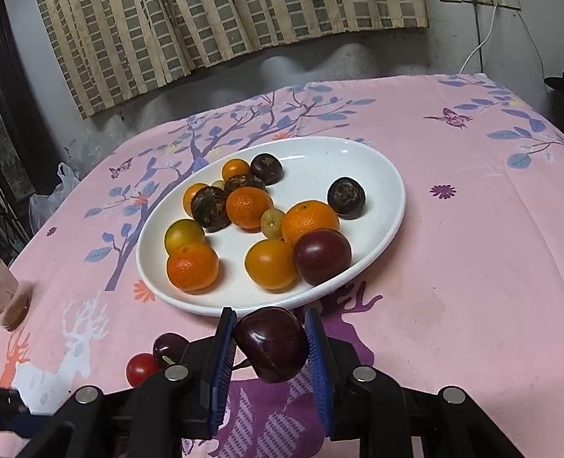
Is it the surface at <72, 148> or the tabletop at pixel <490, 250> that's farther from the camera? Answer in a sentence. The surface at <72, 148>, it's more distant.
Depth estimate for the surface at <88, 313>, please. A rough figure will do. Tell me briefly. Close to 0.26 m.
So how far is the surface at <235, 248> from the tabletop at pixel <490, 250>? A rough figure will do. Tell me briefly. approx 0.22 m
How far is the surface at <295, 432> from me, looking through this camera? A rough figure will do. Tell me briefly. Maybe 0.14 m.
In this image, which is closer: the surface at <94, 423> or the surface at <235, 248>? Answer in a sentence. The surface at <94, 423> is in front.
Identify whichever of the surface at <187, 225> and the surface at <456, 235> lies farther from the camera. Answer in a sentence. The surface at <187, 225> is farther.
